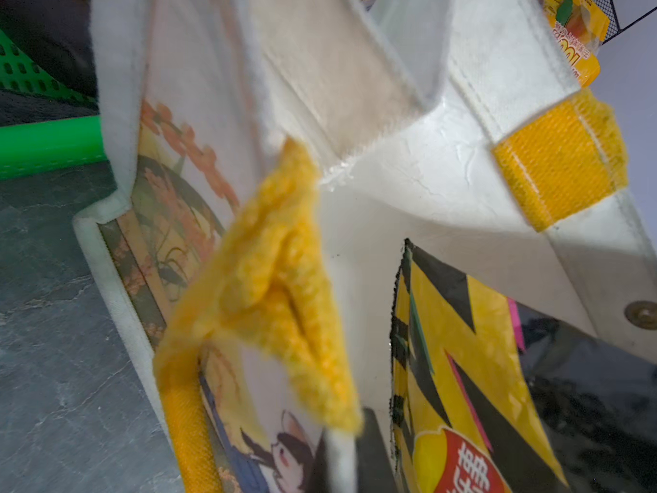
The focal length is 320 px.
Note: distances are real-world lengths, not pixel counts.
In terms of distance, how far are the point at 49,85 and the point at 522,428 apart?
0.307 meters

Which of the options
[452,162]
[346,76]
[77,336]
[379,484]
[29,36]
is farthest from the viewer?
[77,336]

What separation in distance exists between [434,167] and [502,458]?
3.97 inches

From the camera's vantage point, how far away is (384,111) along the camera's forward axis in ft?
0.298

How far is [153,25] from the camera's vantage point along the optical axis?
8.2 cm

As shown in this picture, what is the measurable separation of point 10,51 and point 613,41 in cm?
74.1

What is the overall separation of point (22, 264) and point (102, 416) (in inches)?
4.02

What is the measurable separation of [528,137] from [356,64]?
7.7cm

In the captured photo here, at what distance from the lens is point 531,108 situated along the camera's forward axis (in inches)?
4.50

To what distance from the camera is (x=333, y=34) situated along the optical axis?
0.079m

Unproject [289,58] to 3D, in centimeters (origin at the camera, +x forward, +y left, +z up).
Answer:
(8.6, 1.0, 4.6)

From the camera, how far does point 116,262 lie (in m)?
0.223

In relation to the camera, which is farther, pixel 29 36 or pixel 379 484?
pixel 29 36

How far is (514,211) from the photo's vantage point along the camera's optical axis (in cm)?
13.8

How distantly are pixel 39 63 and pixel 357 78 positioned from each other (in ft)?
0.701

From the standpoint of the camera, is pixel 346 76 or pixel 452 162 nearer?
pixel 346 76

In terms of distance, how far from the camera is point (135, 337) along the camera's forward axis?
22.0cm

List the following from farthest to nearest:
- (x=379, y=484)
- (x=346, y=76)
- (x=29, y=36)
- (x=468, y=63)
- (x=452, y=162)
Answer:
(x=29, y=36)
(x=452, y=162)
(x=468, y=63)
(x=346, y=76)
(x=379, y=484)

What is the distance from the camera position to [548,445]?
0.080 meters

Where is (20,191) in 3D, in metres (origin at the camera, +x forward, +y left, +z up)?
(0.217, 0.196, 0.033)

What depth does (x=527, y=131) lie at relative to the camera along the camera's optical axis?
118 millimetres

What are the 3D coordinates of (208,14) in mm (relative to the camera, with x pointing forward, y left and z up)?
(62, 22, 41)

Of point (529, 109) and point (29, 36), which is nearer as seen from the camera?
point (529, 109)
